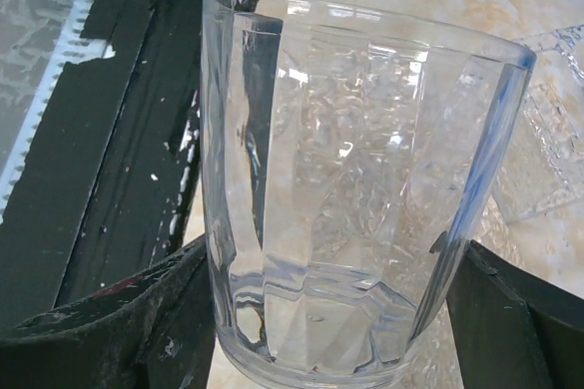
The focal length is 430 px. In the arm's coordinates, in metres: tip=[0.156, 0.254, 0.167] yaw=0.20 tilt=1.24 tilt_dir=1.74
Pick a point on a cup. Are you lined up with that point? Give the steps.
Cup: at (337, 291)
Spot straight below the gripper: (323, 291)
Error right in the image ≈ -0.004 m
Error up in the image ≈ -0.023 m
Image right, in the arm's axes = (cos(yaw), sin(yaw)) = (cos(0.20), sin(0.20)) = (0.980, 0.199)
Image up, in the arm's axes = (-sin(yaw), cos(yaw)) = (-0.199, 0.980)
Move = error right × image right + error up × image up = -0.004 × (0.980, 0.199) + (-0.023) × (-0.199, 0.980) = (0.001, -0.023) m
New position = tip + move = (0.156, 0.254) + (0.001, -0.023) = (0.157, 0.231) m
Length of the move = √(0.001² + (-0.023)²) = 0.023 m
Lined up (within 0.02 m)? 0.023 ≥ 0.02, so no
